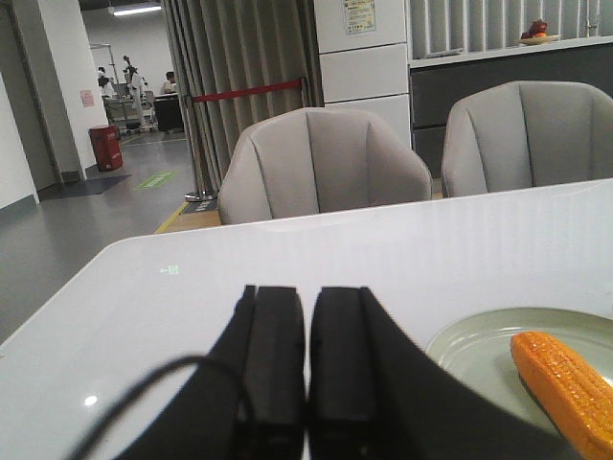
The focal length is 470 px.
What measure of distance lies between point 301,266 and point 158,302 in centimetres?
19.5

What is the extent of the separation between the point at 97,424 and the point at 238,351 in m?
0.394

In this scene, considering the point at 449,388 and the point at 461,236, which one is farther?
the point at 461,236

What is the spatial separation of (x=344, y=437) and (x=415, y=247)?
62.3 centimetres

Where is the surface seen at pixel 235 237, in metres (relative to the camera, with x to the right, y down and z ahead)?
(-0.125, 0.049, 0.811)

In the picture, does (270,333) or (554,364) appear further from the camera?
(554,364)

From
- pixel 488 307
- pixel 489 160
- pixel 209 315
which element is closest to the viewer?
pixel 488 307

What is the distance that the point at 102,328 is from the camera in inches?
21.79

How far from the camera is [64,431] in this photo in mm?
400

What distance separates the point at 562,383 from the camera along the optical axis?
0.319 m

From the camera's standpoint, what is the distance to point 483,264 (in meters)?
0.602

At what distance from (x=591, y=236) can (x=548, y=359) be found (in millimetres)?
370

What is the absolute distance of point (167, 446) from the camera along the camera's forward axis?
0.201 ft

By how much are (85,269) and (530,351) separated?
638 millimetres

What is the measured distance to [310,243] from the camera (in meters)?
0.743

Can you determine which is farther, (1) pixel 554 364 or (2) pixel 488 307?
(2) pixel 488 307

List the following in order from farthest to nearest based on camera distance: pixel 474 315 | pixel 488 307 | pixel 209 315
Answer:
pixel 209 315 → pixel 488 307 → pixel 474 315

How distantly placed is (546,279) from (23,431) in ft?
1.800

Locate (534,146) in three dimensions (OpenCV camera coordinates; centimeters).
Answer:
(54.9, -15.1, 114.1)

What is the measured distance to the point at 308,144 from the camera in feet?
3.765

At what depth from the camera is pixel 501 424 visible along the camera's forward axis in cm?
6.2

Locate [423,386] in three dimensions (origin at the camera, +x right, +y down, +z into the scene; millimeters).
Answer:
(17, 27, 71)

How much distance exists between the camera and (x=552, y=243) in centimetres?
63.3
